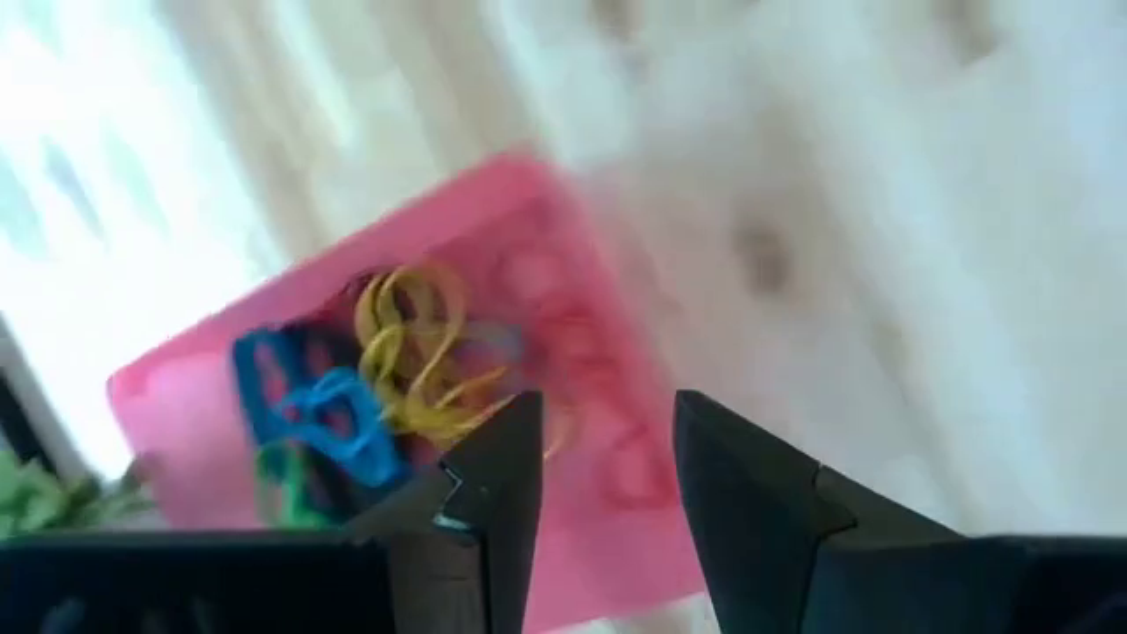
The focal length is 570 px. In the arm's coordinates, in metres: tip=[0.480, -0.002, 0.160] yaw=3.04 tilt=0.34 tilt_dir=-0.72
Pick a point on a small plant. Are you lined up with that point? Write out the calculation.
Small plant: pixel (44, 504)
Where the gripper would land: (688, 309)
Error right in the picture ≈ -0.284 m
Error up in the picture ≈ -0.088 m
Picture right, in the arm's axes = (cos(yaw), sin(yaw)) = (cos(3.04), sin(3.04)) = (-0.995, 0.101)
Picture up, in the arm's axes = (-sin(yaw), cos(yaw)) = (-0.101, -0.995)
Move = error right × picture right + error up × picture up = -0.284 × (-0.995, 0.101) + (-0.088) × (-0.101, -0.995) = (0.291, 0.059) m
Target = tip + move = (0.480, -0.002) + (0.291, 0.059) = (0.771, 0.057) m
Length of the move = √(0.291² + 0.059²) = 0.297 m
Lined up (within 0.02 m)? 0.297 ≥ 0.02, so no
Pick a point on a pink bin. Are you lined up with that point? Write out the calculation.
Pink bin: pixel (499, 226)
Where the gripper would land: (688, 309)
Error right in the picture ≈ -0.091 m
Error up in the picture ≈ 0.039 m
Picture right, in the arm's axes = (cos(yaw), sin(yaw)) = (cos(3.04), sin(3.04)) = (-0.995, 0.101)
Picture up, in the arm's axes = (-sin(yaw), cos(yaw)) = (-0.101, -0.995)
Move = error right × picture right + error up × picture up = -0.091 × (-0.995, 0.101) + 0.039 × (-0.101, -0.995) = (0.087, -0.048) m
Target = tip + move = (0.480, -0.002) + (0.087, -0.048) = (0.567, -0.050) m
Length of the move = √(0.087² + (-0.048)²) = 0.099 m
Lined up (within 0.02 m)? 0.099 ≥ 0.02, so no
